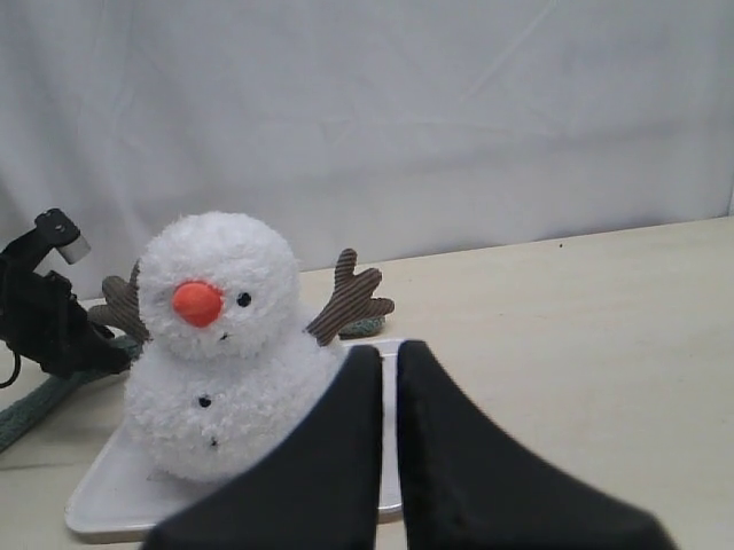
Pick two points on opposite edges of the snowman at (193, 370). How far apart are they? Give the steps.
Actual size ≈ 15.5 cm
Edge pixels: (137, 440), (291, 251)
Apparent size = √((291 - 137)² + (440 - 251)²) = 244 px
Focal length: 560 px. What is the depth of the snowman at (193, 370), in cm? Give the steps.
Distance from the camera = focal length · actual size / apparent size = 560 · 15.5 / 244 = 35.6 cm
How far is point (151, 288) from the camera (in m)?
0.354
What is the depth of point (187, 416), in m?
0.364
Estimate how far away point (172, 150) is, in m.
0.676
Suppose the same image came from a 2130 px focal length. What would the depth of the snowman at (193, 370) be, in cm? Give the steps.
Distance from the camera = focal length · actual size / apparent size = 2130 · 15.5 / 244 = 135.3 cm
